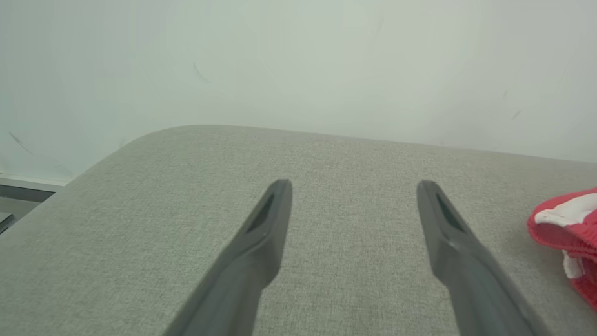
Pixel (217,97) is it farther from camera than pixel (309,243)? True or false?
True.
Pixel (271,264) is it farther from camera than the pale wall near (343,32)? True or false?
False.
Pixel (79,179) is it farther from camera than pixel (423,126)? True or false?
False.
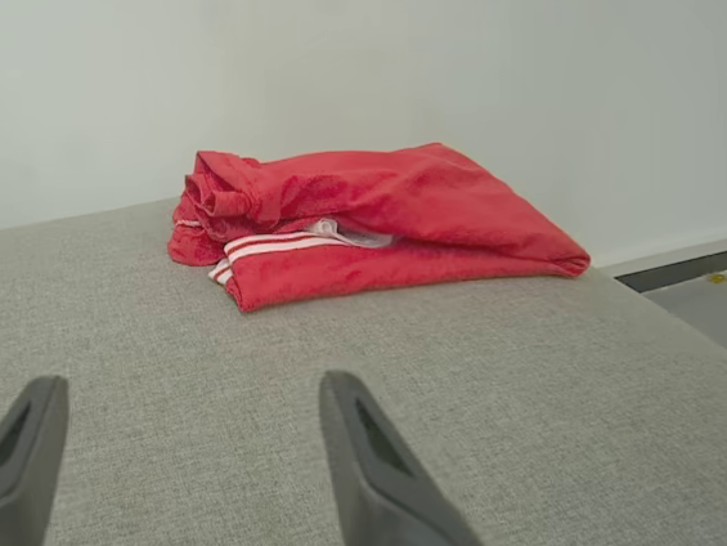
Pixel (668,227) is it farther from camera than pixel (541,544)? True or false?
True.
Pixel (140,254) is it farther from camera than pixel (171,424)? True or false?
True.
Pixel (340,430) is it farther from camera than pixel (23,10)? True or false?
False.
